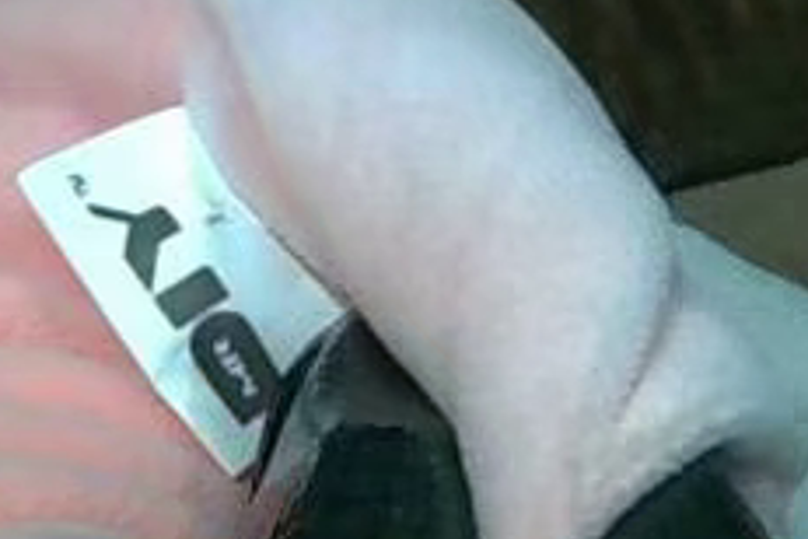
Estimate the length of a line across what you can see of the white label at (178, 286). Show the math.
True span ≈ 1.4 cm
Endpoints: (115, 338), (259, 221)
Apparent span = √((259 - 115)² + (338 - 221)²) = 186 px
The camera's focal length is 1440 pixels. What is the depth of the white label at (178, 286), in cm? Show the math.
Depth = focal length · true span / apparent span = 1440 · 1.4 / 186 = 10.8 cm
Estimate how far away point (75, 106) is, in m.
0.130
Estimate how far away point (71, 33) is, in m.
0.132
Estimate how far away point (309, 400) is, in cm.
8.2
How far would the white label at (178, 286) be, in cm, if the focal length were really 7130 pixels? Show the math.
Depth = focal length · true span / apparent span = 7130 · 1.4 / 186 = 53.7 cm
